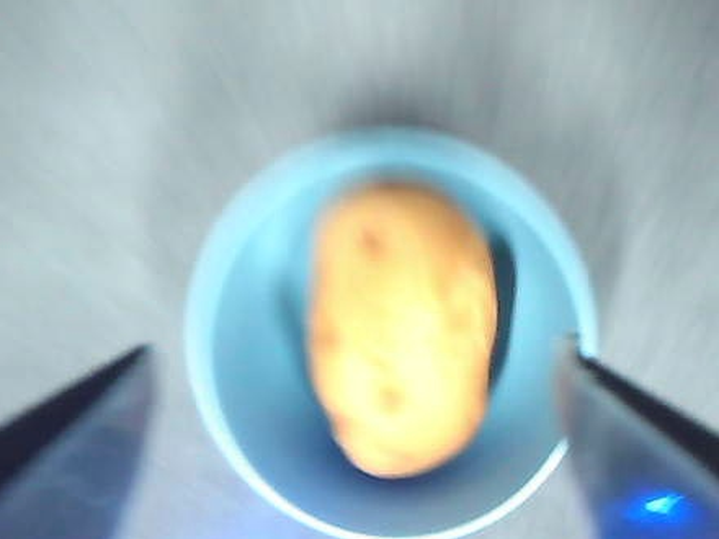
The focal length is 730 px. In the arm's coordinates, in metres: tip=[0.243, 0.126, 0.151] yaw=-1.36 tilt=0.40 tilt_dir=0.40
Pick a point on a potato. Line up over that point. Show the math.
Potato: at (402, 324)
Going straight down, the gripper lands at: (386, 312)
Error right in the image: about 0.005 m
Error up in the image: about -0.003 m
Image right, in the arm's axes = (cos(yaw), sin(yaw)) = (cos(-1.36), sin(-1.36)) = (0.209, -0.978)
Image up, in the arm's axes = (-sin(yaw), cos(yaw)) = (0.978, 0.209)
Move = error right * image right + error up * image up = 0.005 * (0.209, -0.978) + (-0.003) * (0.978, 0.209) = (-0.002, -0.006) m
New position = tip + move = (0.243, 0.126) + (-0.002, -0.006) = (0.241, 0.120) m
Length of the move = sqrt((-0.002)^2 + (-0.006)^2) = 0.006 m
Lined up before moving (within 0.02 m)? 0.006 < 0.02, so yes
